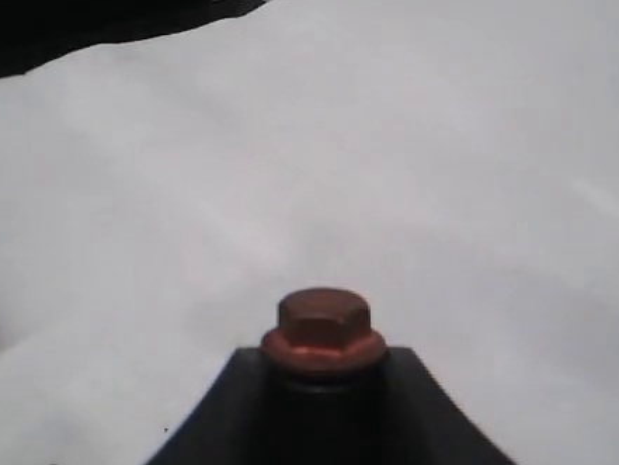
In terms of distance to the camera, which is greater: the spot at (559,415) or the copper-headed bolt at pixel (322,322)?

the spot at (559,415)

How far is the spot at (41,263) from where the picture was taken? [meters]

0.440 m

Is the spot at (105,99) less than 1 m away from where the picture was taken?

yes

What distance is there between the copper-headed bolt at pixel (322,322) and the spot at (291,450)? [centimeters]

2.0 cm

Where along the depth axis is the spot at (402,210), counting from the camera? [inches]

22.8 in

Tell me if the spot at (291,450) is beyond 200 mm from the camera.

no

